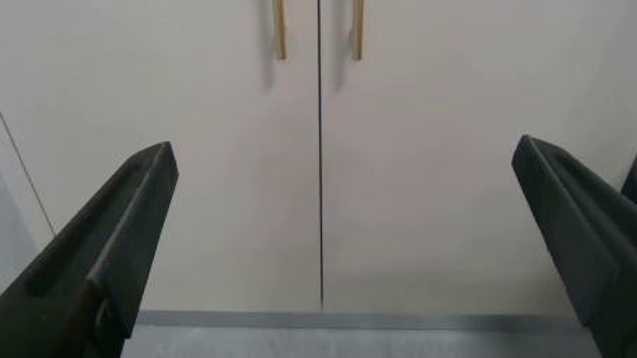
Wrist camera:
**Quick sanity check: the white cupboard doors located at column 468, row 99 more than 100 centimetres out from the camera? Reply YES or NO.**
NO

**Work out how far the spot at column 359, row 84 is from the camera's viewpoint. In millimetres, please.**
536 millimetres

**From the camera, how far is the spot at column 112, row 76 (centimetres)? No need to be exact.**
54 centimetres

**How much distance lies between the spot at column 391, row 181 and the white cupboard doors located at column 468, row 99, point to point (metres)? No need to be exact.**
0.15 metres

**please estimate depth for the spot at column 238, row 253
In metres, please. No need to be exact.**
0.72 metres

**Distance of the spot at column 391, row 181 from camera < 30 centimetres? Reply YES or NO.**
NO

